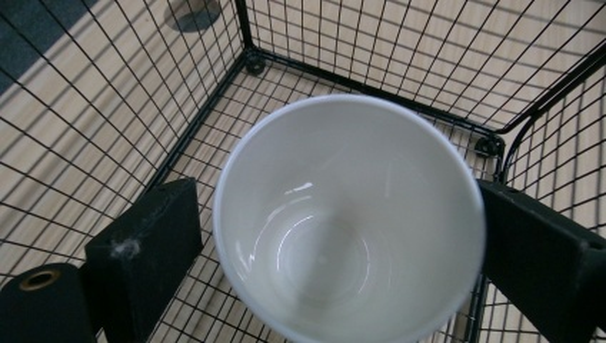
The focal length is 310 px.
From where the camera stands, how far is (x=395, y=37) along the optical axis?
263mm

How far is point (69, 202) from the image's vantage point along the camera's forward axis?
7.90 inches

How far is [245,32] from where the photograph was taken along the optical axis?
23.2 centimetres

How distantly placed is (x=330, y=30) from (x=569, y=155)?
203mm

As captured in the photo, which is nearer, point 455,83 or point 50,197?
point 50,197

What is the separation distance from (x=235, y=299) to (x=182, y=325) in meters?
0.031

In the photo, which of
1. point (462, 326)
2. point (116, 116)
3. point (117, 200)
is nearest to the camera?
point (462, 326)

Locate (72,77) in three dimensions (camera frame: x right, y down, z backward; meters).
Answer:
(-0.182, -0.074, -0.242)

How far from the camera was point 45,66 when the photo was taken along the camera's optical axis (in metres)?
0.247

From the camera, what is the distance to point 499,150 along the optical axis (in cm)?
21.2

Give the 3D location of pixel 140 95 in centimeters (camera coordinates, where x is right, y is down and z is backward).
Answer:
(-12.4, -5.9, -23.6)

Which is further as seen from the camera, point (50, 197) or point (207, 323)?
point (50, 197)

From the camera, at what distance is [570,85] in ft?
0.525

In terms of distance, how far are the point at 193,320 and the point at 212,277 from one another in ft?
0.080

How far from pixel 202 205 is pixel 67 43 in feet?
0.636

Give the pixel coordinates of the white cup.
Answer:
(350, 215)

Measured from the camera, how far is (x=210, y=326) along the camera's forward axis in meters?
0.171

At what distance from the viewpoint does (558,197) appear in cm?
20.5
